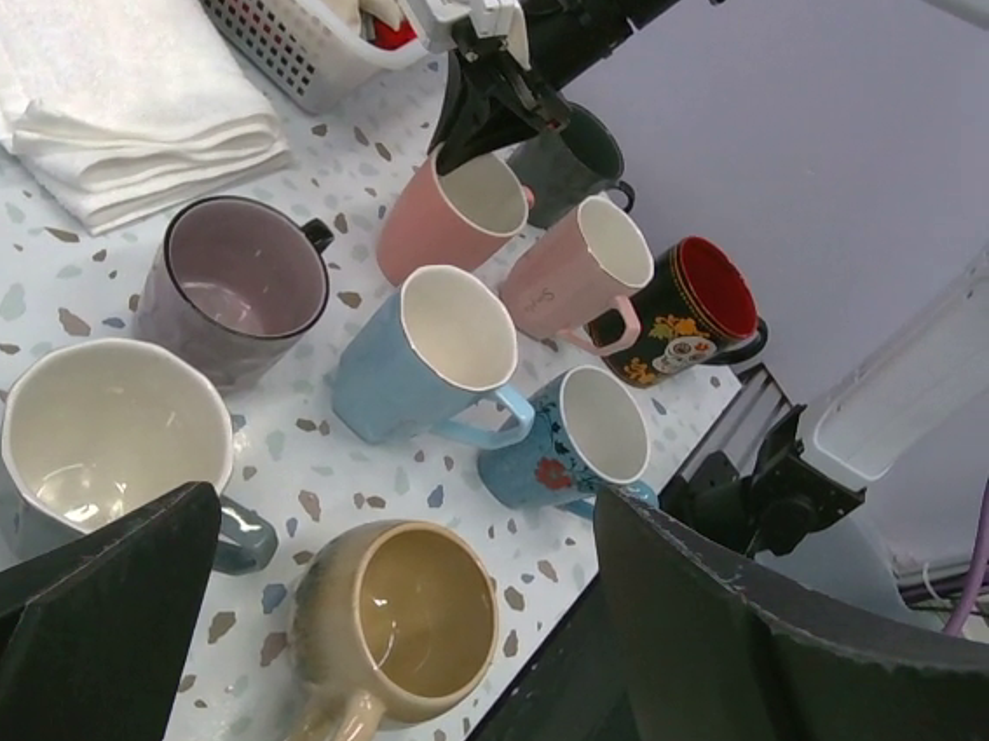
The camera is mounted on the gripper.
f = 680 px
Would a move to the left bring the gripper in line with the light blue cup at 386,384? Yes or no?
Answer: Yes
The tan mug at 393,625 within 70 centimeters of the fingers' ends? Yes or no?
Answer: Yes
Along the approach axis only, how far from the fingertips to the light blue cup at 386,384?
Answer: 0.182 meters
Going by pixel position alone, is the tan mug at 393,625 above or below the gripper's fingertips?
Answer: Below
